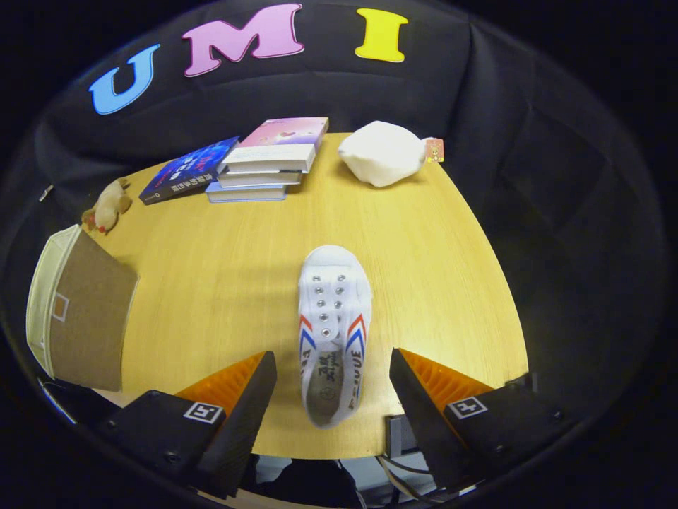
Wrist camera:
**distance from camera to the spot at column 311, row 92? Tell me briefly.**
Roughly 21.5 inches.

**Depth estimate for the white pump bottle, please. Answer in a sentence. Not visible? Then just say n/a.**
n/a

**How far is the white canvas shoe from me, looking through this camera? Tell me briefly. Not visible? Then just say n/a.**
Close to 9.0 inches.

